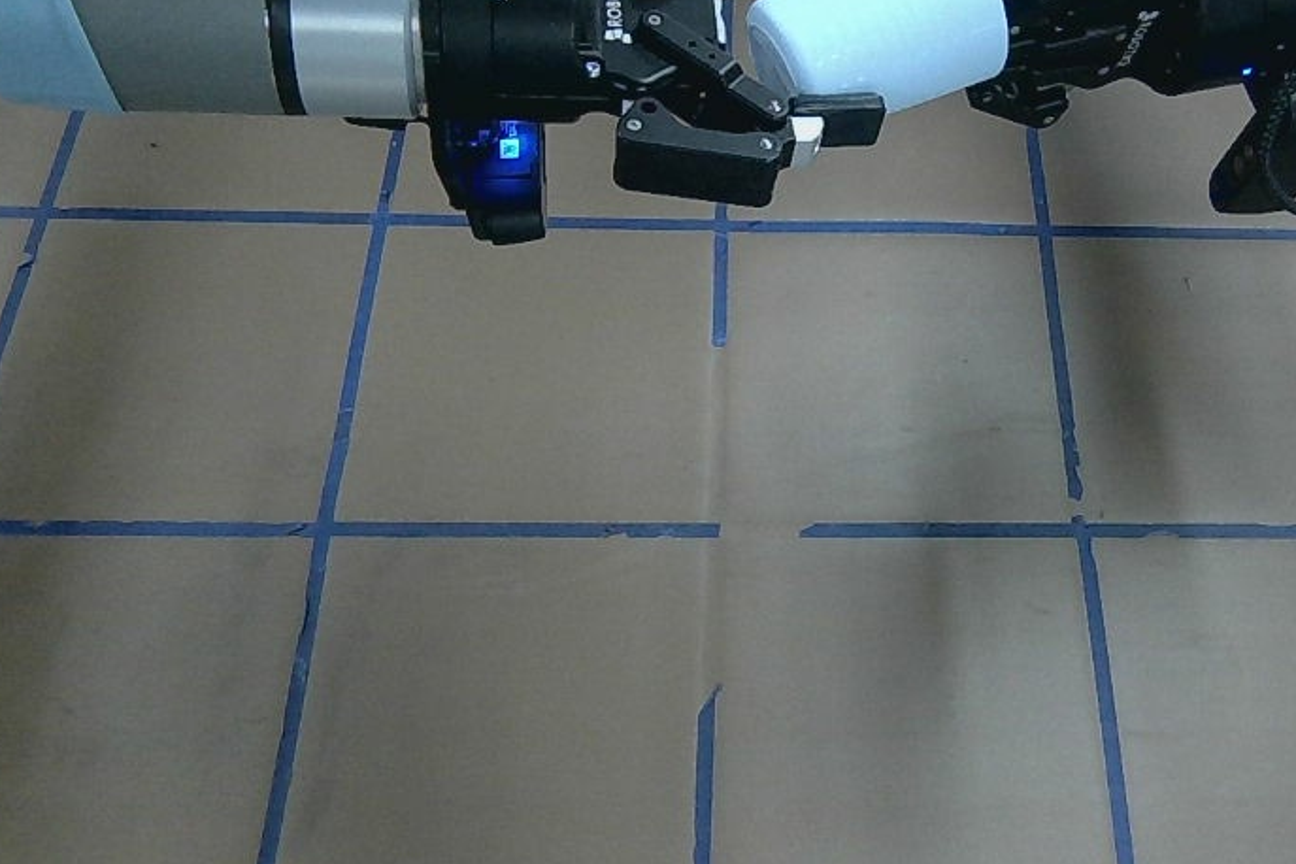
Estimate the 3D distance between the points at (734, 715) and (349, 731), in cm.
22.8
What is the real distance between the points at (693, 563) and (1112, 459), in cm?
29.2
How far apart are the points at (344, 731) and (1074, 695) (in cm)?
43.9
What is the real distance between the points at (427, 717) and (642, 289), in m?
0.323
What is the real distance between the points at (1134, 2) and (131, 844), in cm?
69.9
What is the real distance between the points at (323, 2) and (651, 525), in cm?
46.7
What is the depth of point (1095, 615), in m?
0.834
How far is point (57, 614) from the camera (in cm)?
80.5
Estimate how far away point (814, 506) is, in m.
0.864
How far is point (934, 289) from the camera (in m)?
0.950
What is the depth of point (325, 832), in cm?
74.8
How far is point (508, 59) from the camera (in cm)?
47.5
